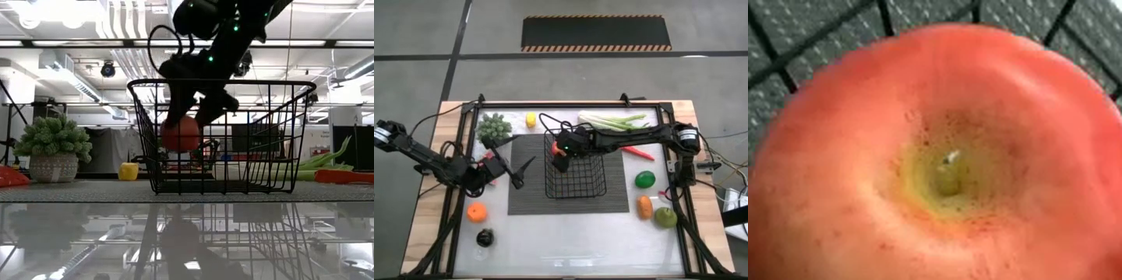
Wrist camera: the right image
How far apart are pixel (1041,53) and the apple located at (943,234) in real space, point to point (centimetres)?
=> 3
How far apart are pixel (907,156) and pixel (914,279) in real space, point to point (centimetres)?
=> 2
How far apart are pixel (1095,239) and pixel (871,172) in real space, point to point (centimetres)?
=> 3
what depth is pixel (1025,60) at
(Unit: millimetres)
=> 94
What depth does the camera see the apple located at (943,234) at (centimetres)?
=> 8
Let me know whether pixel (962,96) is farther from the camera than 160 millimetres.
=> No
